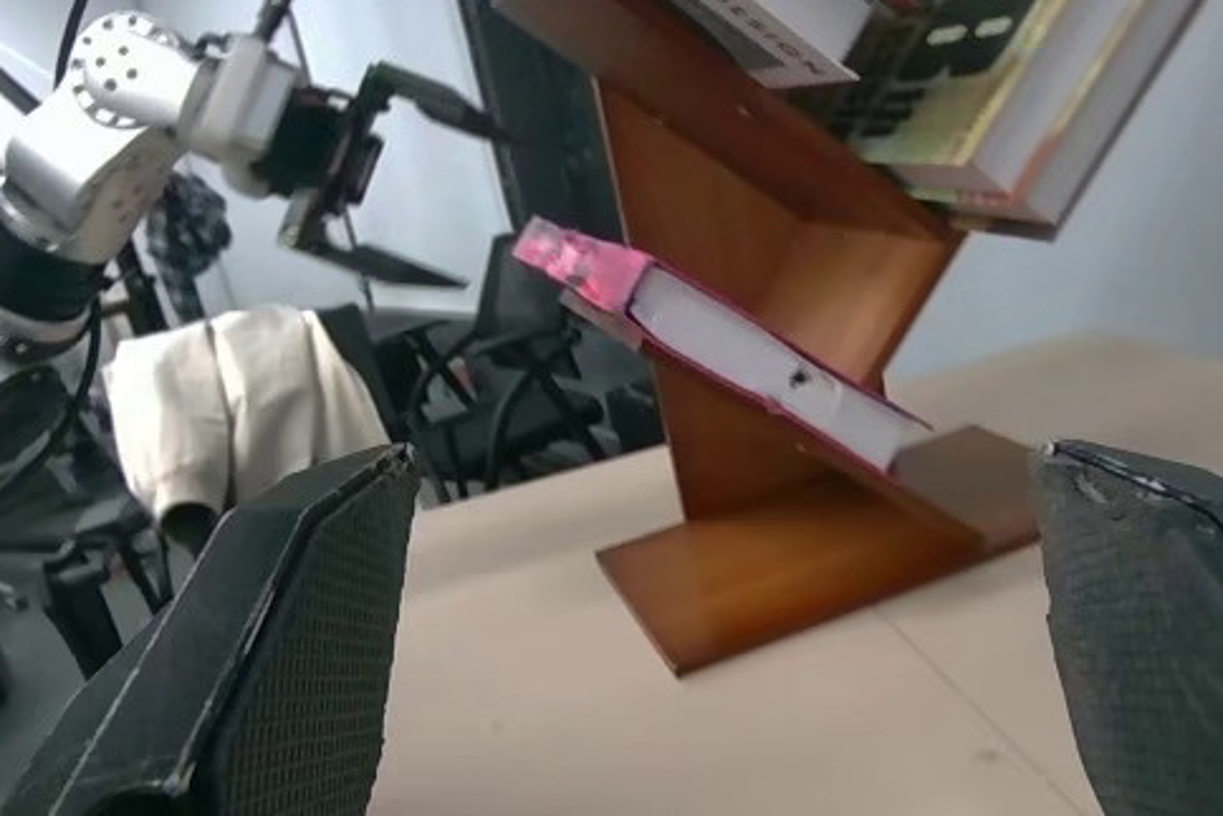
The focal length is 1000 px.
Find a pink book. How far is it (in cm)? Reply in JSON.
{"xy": [627, 294], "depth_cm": 46.7}
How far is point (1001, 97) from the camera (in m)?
0.430
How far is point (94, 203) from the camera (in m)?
0.475
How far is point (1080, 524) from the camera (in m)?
0.091
